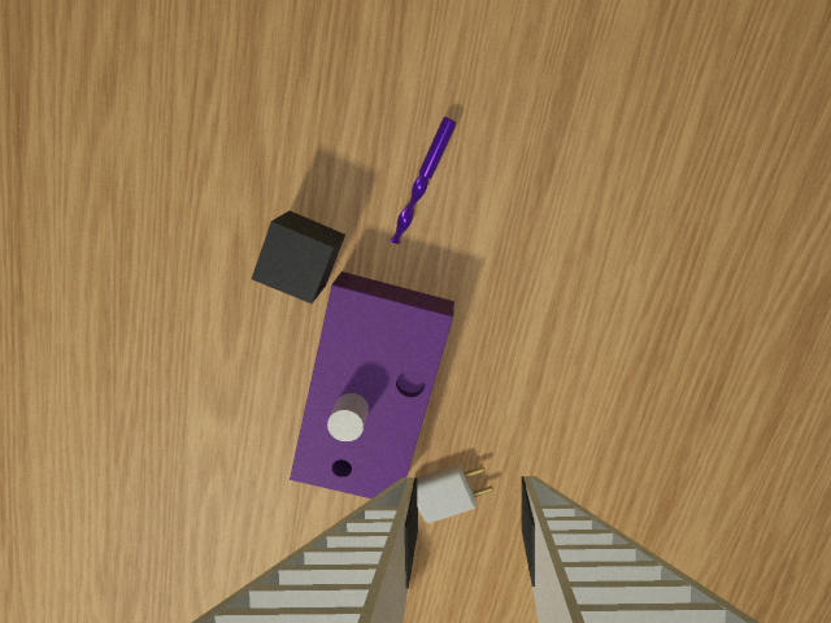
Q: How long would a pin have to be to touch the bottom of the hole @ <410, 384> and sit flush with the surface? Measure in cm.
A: 0.7 centimeters
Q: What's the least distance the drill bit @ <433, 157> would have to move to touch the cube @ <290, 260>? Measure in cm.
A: 3.1 centimeters
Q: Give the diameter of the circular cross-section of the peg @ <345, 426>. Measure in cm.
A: 2.3 centimeters
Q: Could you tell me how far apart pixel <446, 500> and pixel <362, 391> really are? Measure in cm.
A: 11.7 centimeters
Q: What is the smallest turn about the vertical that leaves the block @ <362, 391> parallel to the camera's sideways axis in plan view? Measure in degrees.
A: 76 degrees
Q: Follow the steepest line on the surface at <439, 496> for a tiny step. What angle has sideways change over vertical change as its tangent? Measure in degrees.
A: 90 degrees
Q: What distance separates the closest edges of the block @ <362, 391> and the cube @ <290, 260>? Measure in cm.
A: 0.6 centimeters
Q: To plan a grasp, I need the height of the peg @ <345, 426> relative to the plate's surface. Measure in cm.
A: 2.5 centimeters
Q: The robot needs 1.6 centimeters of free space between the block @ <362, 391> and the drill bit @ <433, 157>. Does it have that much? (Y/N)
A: Y
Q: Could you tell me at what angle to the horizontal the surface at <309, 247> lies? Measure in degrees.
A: 1 degree
